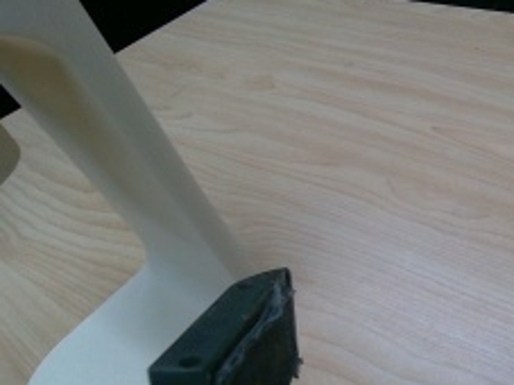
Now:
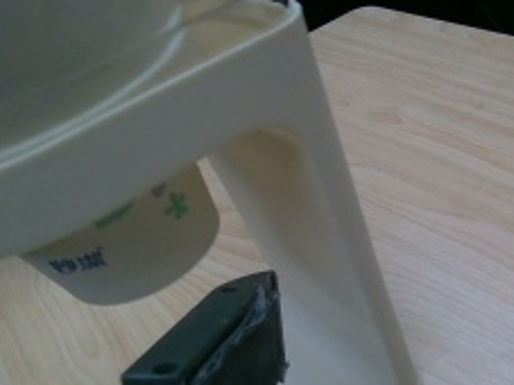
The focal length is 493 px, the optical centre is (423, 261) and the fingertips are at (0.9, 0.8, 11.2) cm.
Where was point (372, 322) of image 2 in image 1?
[208, 248]
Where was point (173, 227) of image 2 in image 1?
out of view
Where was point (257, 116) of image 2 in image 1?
out of view
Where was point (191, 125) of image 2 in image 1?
out of view
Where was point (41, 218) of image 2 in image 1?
out of view
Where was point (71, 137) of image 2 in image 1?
out of view
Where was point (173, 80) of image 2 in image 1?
out of view
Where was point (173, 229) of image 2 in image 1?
out of view
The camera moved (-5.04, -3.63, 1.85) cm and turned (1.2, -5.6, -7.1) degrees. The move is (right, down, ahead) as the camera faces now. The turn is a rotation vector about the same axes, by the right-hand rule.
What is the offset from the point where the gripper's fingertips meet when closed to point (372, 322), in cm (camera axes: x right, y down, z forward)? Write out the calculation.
In image 1: (208, 248)
Lens distortion: small
With the camera's turn undone = (208, 248) rotated by (-1.2, 5.6, 7.1) degrees = (266, 236)
Shift in x = 266 - 372 = -106 px
Pixels from centre = 266 - 423 = -157 px
Depth = (focal length × move right - pixels from centre × move ahead) / shift = (493 × (-5.04) - (-157) × 1.85) / (-106) = (-2484.72 - (-290.45)) / (-106) = -2194.27 / (-106) = 20.7 cm
Right of the camera = (x - centre x) × depth / focal length = (372 - 423) × 20.7 / 493 = -2.1 cm
Down from the camera = (y - centre y) × depth / focal length = (322 - 261) × 20.7 / 493 = 2.6 cm
From the fingertips = (right, down, depth) - fingertips = (-2.1, 2.6, 20.7) - (0.9, 0.8, 11.2) = (-3.0, 1.8, 9.5) cm
Between the fingers? no
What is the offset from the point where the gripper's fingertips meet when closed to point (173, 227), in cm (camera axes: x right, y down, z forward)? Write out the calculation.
In image 1: out of view, so can't triangulate
Depth by eye ≈ 14.5 cm
Right of the camera = (x - centre x) × depth / focal length = (173 - 423) × 14.5 / 493 = -7.4 cm
Down from the camera = (y - centre y) × depth / focal length = (227 - 261) × 14.5 / 493 = -1.0 cm
From the fingertips = (right, down, depth) - fingertips = (-7.4, -1.0, 14.5) - (0.9, 0.8, 11.2) = (-8.3, -1.8, 3.3) cm
Between the fingers? no
